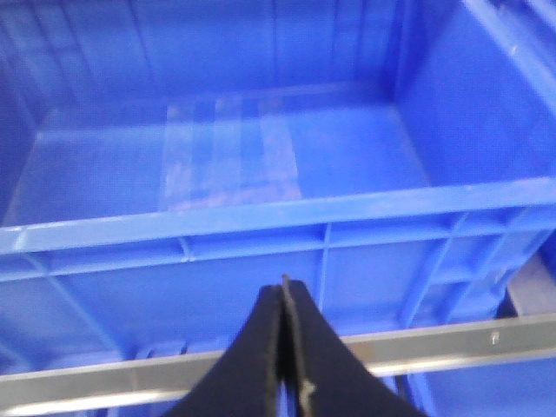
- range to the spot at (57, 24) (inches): 16.2
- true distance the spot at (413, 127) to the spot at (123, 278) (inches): 12.6
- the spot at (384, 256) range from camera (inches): 8.9
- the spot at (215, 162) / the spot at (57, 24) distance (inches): 7.8
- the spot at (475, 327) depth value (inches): 10.7
